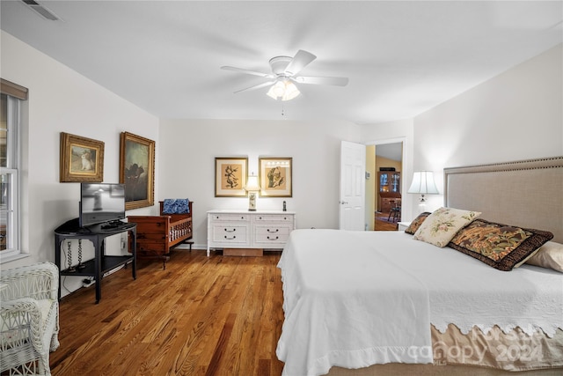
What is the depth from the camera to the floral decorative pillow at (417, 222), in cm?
302.8
